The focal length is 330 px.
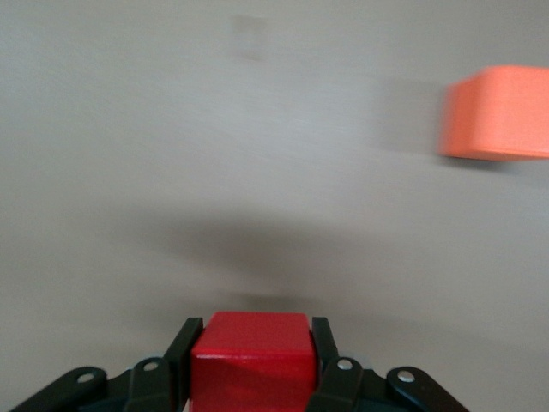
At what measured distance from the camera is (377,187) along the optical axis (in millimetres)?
230

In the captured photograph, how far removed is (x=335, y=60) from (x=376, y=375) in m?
0.188

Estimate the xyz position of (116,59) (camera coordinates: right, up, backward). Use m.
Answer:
(-0.106, 0.099, -0.217)

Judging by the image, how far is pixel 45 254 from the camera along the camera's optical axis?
0.758 ft

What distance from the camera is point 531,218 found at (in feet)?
0.769

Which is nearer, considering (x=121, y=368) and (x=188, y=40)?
(x=188, y=40)

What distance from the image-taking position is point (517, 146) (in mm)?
185

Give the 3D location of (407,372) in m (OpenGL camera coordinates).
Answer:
(0.042, -0.053, -0.107)

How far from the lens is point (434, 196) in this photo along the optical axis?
0.759 ft

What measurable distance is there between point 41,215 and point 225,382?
0.187 m

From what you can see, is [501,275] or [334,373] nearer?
[334,373]

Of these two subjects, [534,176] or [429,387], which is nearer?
[429,387]

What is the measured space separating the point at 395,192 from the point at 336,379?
154 mm

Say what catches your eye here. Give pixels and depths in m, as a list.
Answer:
- small matte deep-red cube (250,360): 0.124 m

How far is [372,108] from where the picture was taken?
0.224m

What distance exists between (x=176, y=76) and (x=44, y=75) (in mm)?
87

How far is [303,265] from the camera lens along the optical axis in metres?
0.235

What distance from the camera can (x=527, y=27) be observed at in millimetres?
220
